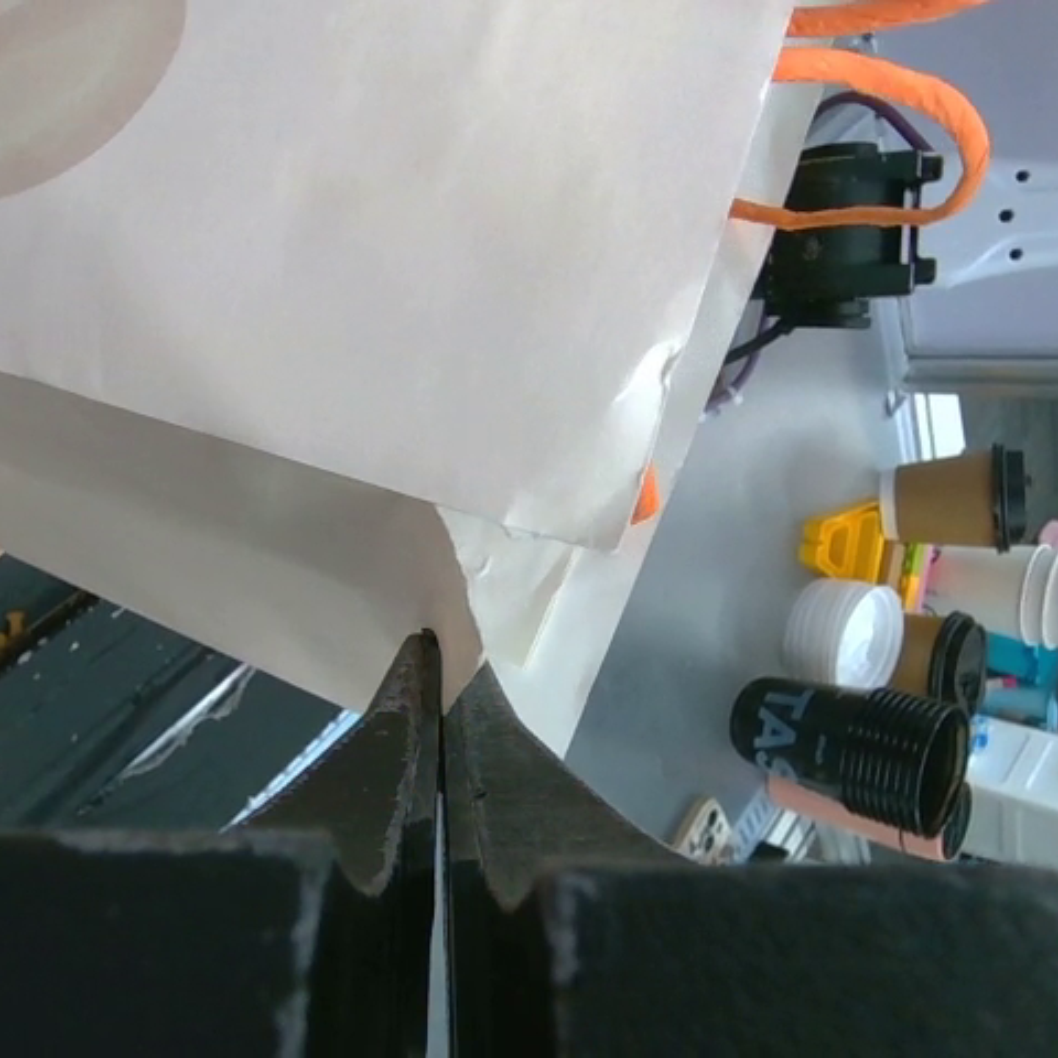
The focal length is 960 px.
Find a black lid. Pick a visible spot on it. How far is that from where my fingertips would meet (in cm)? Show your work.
Where the fingertips would meet: at (442, 650), depth ≈ 14.9 cm
Black lid: at (1008, 461), depth ≈ 74.1 cm
Forward = object depth - fingertip depth = 74.1 - 14.9 = 59.2 cm
Right of the fingertips ≈ 43.8 cm
Down from the fingertips ≈ -7.8 cm
Distance = √(forward² + right² + down²) = √(59.2² + 43.8² + (-7.8)²) = 74.1 cm
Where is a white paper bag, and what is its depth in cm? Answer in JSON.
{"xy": [203, 281], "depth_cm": 10.7}
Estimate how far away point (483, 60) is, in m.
0.100
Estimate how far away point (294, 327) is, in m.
0.104
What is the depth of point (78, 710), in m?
0.355
